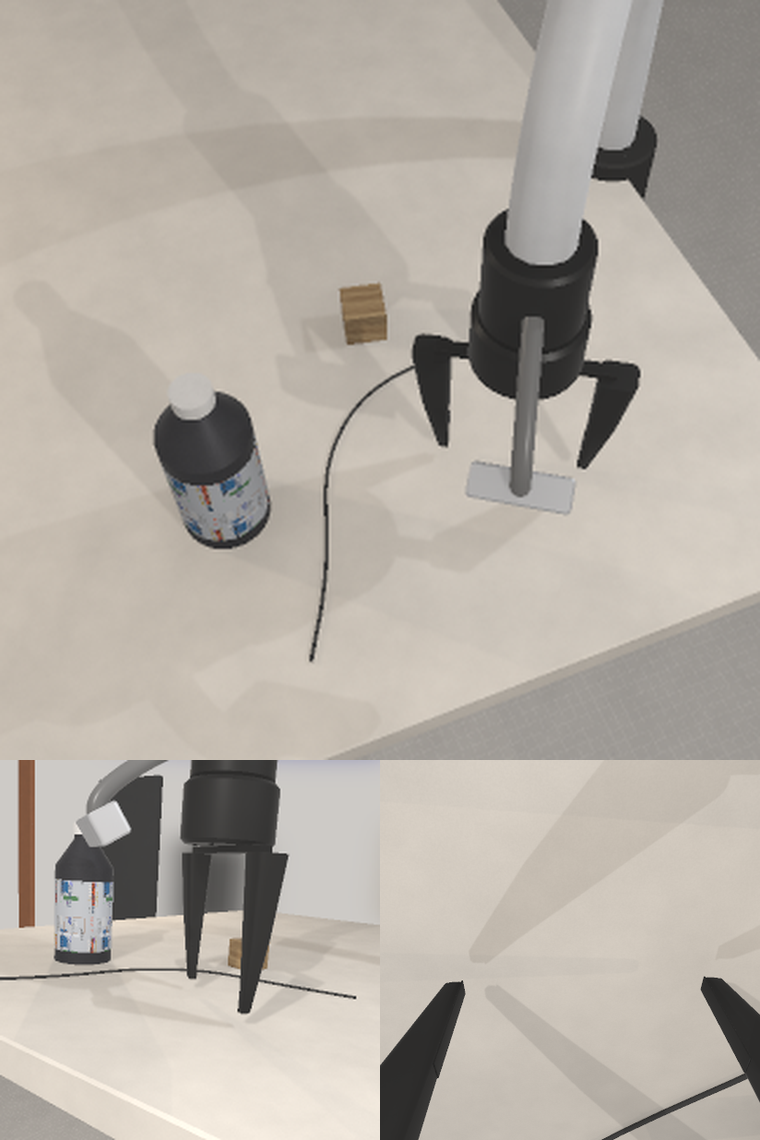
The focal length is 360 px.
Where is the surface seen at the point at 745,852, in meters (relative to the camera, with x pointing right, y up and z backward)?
(0.068, 0.038, -0.141)

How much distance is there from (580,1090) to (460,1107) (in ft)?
0.249

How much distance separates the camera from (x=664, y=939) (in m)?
0.162

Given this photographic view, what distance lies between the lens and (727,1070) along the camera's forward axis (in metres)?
0.212

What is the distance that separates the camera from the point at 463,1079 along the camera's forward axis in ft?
0.689

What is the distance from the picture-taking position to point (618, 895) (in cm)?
14.9

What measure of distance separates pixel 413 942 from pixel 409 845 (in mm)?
44

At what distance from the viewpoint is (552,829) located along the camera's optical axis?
13.3cm

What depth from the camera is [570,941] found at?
0.161 metres

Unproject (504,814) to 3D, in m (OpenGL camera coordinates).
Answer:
(-0.024, 0.049, -0.130)

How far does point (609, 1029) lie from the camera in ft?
0.628

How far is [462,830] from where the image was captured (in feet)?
0.434

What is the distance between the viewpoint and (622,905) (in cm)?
15.2

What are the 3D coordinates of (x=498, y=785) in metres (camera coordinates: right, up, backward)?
(-0.025, 0.058, -0.124)
